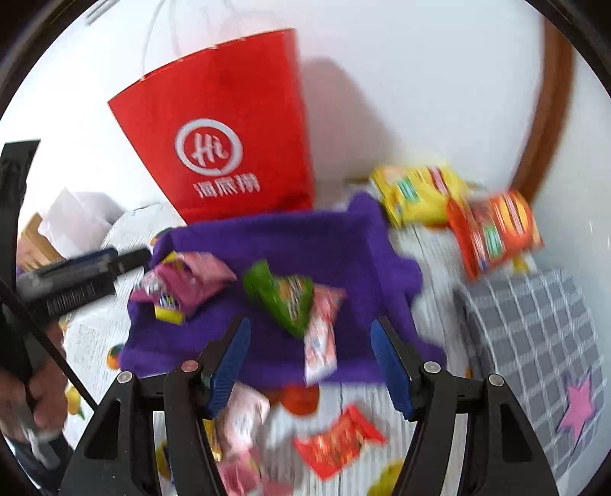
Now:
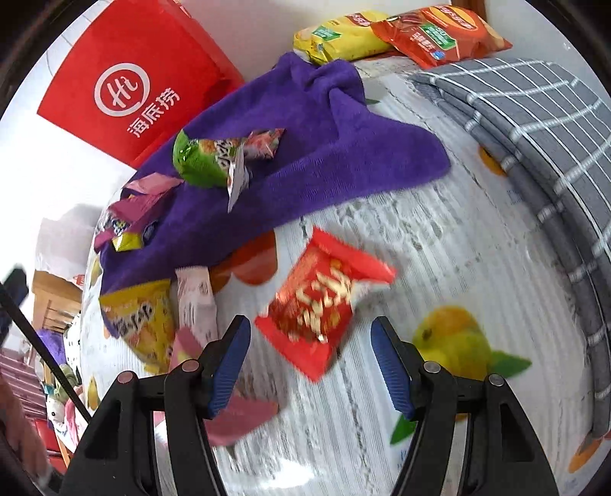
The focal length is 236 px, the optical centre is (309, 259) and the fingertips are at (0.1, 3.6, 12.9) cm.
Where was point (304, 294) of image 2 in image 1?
[335, 440]
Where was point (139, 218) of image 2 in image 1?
[191, 304]
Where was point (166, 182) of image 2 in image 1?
[222, 278]
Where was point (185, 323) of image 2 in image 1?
[235, 429]
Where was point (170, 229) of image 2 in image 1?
[216, 326]
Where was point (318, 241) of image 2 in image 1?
[350, 412]
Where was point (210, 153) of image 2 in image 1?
[286, 300]
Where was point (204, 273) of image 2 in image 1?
[261, 398]
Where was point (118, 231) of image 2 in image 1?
[164, 303]
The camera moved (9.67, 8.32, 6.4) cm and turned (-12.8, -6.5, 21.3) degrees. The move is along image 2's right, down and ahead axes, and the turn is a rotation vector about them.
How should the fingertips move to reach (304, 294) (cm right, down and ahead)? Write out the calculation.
Match in image 1: (335, 440)
Lens distortion: too large to triangulate
Estimated depth ≈ 12.3 cm
Right of the camera = (x - centre x) * depth / focal length = (304 - 309) * 12.3 / 236 = -0.3 cm
Down from the camera = (y - centre y) * depth / focal length = (294 - 259) * 12.3 / 236 = 1.8 cm
From the fingertips = (right, down, depth) - fingertips = (-0.3, 1.8, 12.3) - (0.1, 3.6, 12.9) = (-0.4, -1.8, -0.6) cm
Between the fingers? no
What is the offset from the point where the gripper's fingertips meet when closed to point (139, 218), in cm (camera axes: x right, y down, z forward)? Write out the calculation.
Match in image 1: (191, 304)
Lens distortion: too large to triangulate
Estimated depth ≈ 21.3 cm
Right of the camera ≈ -19.3 cm
Down from the camera ≈ -4.8 cm
From the fingertips = (right, down, depth) - fingertips = (-19.3, -4.8, 21.3) - (0.1, 3.6, 12.9) = (-19.4, -8.4, 8.4) cm
Between the fingers? no
